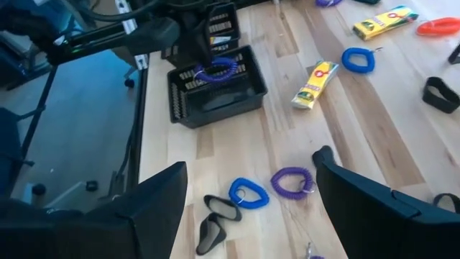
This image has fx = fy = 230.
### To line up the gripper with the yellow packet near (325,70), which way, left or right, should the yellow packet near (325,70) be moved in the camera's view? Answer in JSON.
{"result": "left"}

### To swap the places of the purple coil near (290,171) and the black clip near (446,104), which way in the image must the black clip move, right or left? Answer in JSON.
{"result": "left"}

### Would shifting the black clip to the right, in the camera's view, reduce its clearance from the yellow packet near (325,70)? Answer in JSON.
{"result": "no"}

